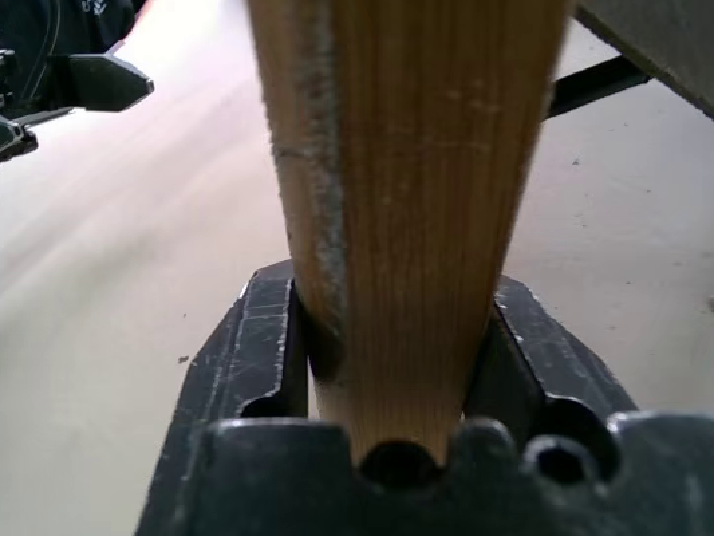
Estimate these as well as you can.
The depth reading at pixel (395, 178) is 6 centimetres.
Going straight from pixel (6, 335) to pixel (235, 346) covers 28 centimetres.
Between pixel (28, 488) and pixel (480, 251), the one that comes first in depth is pixel (480, 251).
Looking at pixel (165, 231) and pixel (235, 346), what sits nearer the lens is pixel (235, 346).
